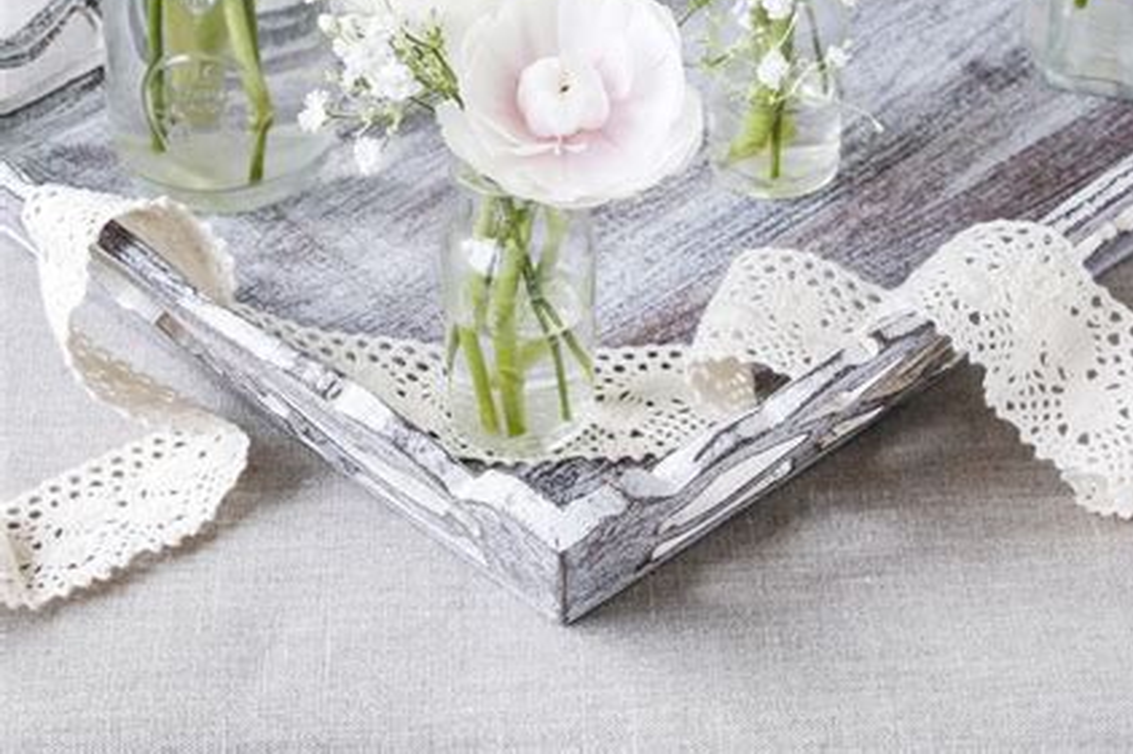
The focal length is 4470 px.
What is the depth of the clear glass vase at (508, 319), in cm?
108.0
